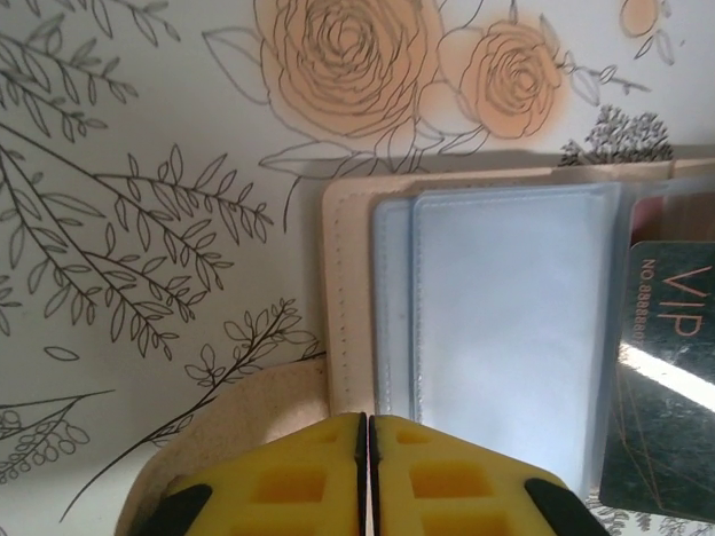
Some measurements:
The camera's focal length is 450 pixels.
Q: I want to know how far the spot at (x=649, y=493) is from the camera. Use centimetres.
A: About 12.6 cm from the camera.
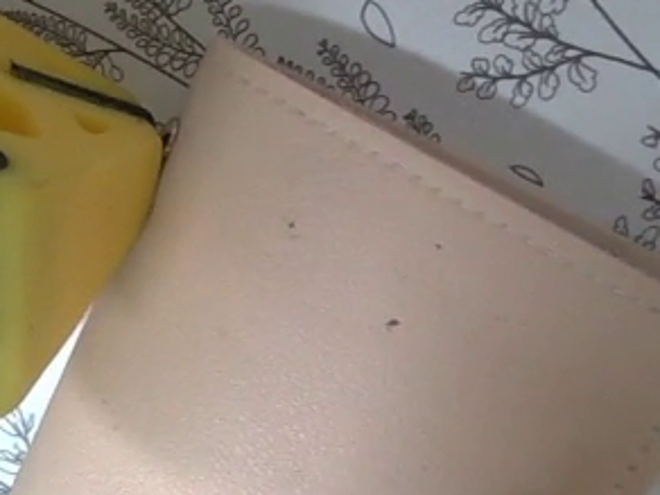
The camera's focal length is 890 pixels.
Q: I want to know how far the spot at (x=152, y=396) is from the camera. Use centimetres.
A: About 12.1 cm from the camera.
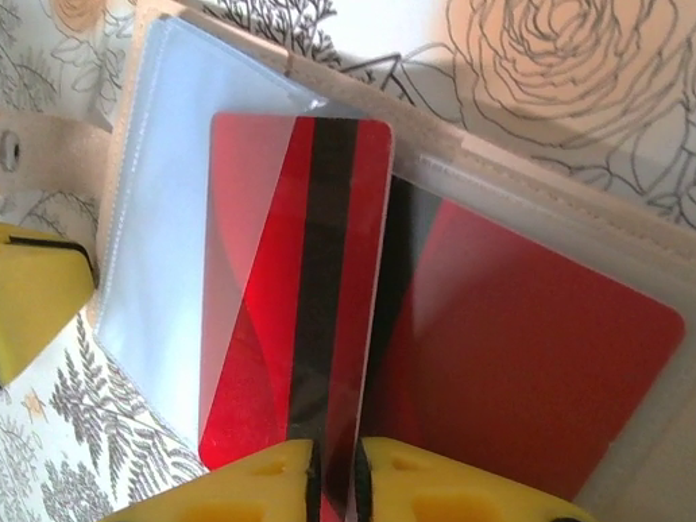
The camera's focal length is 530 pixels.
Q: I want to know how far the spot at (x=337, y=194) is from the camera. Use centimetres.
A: About 8.9 cm from the camera.
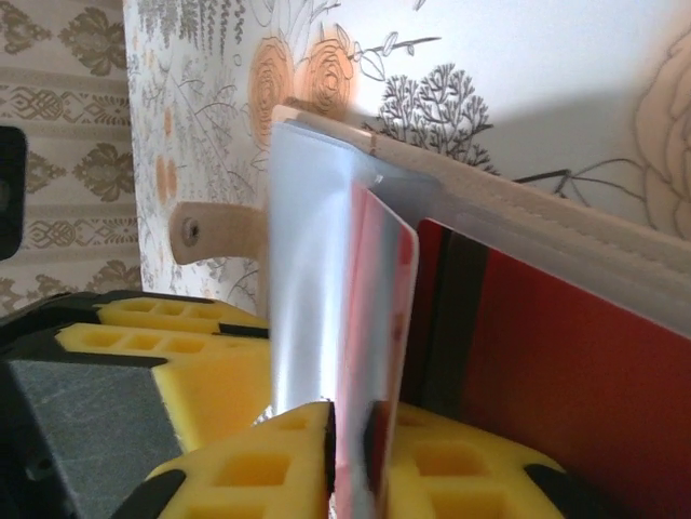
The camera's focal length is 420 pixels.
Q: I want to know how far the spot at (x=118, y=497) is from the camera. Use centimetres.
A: About 11.0 cm from the camera.
